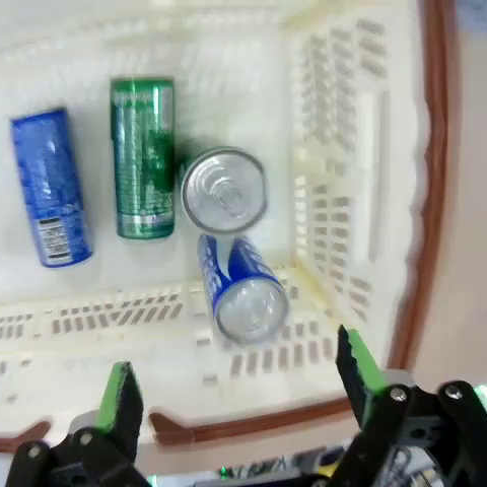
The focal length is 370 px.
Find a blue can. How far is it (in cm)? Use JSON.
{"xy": [52, 187], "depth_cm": 26.6}
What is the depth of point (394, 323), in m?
0.188
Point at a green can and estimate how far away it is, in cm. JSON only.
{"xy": [143, 156], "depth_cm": 26.9}
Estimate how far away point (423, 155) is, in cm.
14.1
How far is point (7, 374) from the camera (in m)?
0.250
